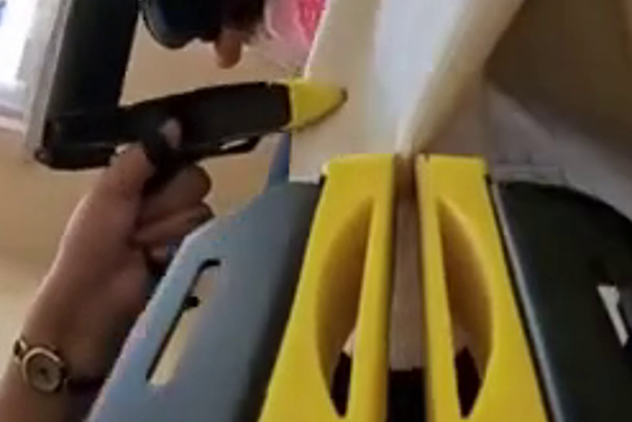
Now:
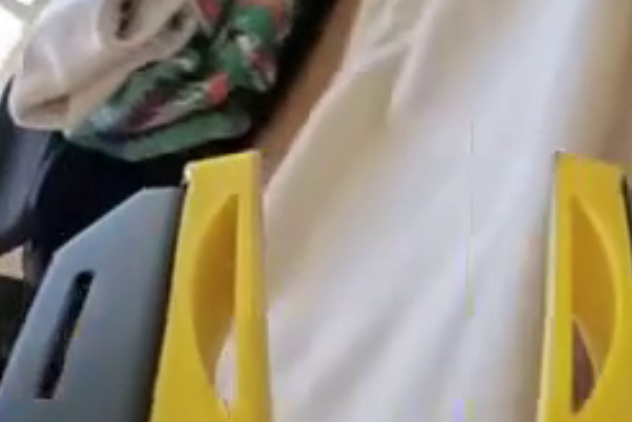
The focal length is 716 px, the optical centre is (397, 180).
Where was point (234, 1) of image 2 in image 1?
out of view
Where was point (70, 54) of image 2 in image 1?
out of view
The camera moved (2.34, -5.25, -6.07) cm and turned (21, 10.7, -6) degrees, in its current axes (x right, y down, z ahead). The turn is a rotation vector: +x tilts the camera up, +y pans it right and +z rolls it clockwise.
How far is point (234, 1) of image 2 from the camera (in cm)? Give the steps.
Match in image 1: out of view, so can't triangulate
Depth by eye ≈ 72.4 cm
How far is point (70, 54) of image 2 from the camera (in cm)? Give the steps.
Match in image 1: out of view, so can't triangulate
Depth by eye ≈ 65.4 cm
